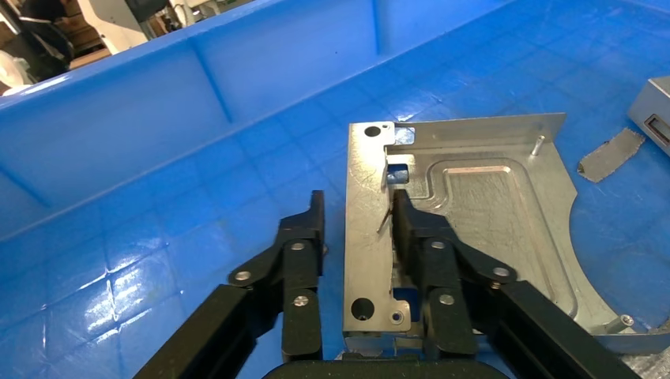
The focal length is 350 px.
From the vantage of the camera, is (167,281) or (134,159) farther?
(134,159)

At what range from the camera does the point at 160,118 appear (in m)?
0.215

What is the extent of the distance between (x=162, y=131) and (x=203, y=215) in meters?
0.064

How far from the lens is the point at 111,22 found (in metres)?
1.392

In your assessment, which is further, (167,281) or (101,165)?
(101,165)

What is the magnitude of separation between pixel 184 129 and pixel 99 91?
0.053m

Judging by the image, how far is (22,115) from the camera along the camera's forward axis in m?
0.176

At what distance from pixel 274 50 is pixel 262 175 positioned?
0.083 metres

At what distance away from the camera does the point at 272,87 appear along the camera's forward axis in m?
0.243

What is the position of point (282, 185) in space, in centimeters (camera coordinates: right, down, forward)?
(-3.3, -0.5, 21.4)

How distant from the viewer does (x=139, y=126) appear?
0.694 ft

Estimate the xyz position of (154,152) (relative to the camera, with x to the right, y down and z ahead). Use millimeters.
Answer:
(-121, -27, 229)

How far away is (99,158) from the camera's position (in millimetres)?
212

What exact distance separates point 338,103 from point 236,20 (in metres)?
0.090

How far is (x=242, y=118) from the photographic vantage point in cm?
24.7

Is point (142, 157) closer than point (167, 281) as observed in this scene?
No

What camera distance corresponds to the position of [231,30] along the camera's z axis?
20.1cm
